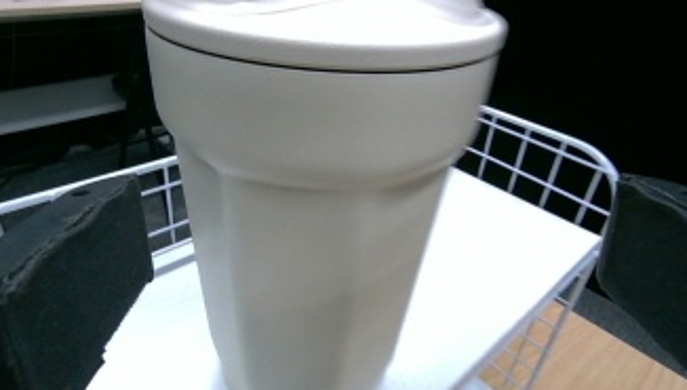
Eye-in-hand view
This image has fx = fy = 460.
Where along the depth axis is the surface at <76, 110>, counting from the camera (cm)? About 166.7 centimeters from the camera.
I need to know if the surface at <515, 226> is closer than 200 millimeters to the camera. No
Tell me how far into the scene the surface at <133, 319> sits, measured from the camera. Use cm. Maybe 20.7 centimeters.
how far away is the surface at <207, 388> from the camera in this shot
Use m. Somewhere near 0.178 meters.
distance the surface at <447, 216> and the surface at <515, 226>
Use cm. Around 4.2 centimeters.
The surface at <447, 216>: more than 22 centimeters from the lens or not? Yes
